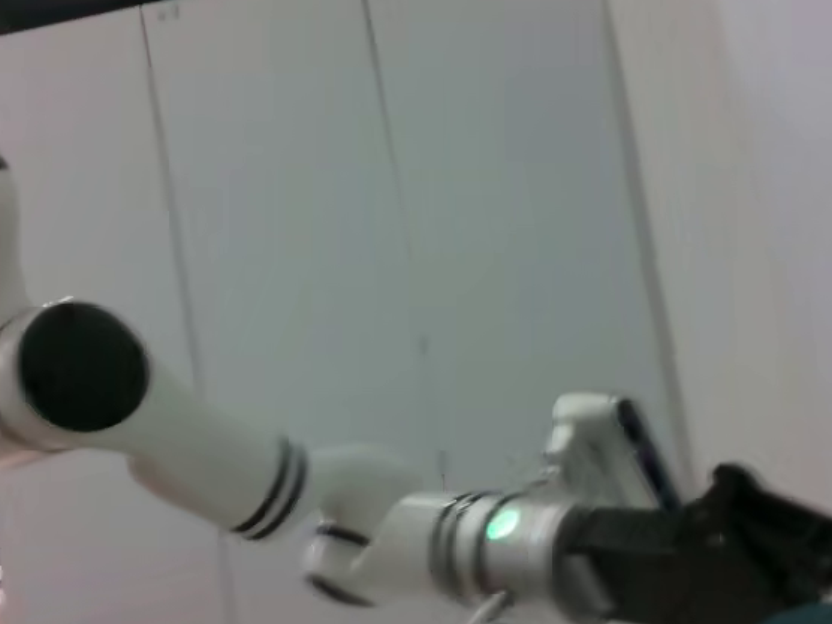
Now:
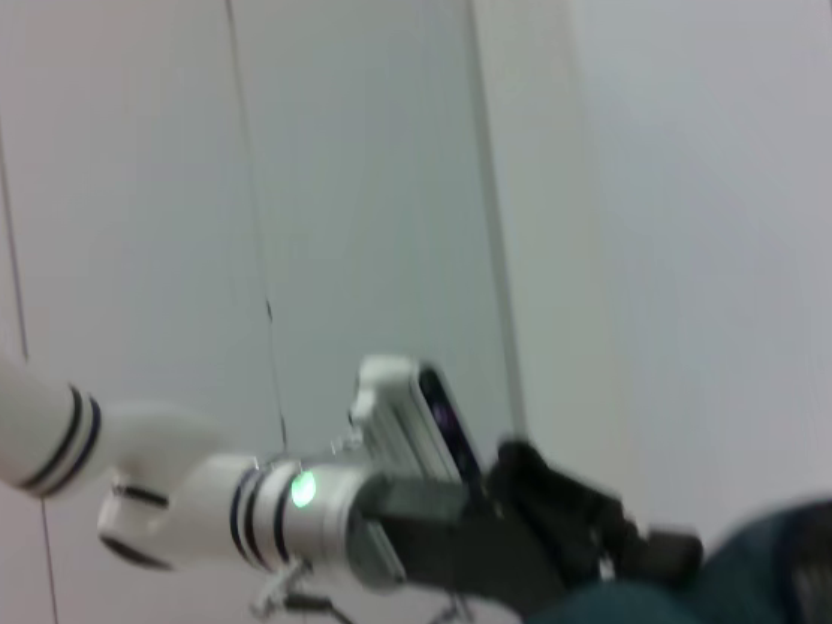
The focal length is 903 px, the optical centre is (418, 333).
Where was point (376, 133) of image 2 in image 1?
[524, 171]
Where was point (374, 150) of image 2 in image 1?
[523, 187]
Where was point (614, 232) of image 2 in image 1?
[785, 250]
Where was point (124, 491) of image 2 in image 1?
[328, 532]
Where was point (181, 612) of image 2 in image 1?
out of view
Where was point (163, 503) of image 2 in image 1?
[364, 543]
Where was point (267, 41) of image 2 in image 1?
[414, 93]
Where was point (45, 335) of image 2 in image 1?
[226, 388]
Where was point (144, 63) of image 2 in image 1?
[302, 126]
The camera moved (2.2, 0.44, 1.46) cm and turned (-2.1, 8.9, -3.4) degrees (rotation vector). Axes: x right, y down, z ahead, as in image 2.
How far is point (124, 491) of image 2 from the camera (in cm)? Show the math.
Match in image 1: (328, 532)
Lens distortion: small
With the camera's turn undone = (328, 532) rotated by (2.1, -8.9, 3.4) degrees = (173, 493)
Disparity in x = 173 − 124 = 49 px
Pixels from centre = 173 − 418 = -245 px
Depth = (focal length × move right − pixels from centre × move ahead) ÷ disparity = (903 × 2.2 − (-245) × 1.46) ÷ 49 = (1986.6 − (-357.7)) ÷ 49 = 2344.3 ÷ 49 = 47.8 cm
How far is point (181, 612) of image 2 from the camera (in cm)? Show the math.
Match in image 1: out of view, so can't triangulate
Estimated depth ≈ 109.9 cm
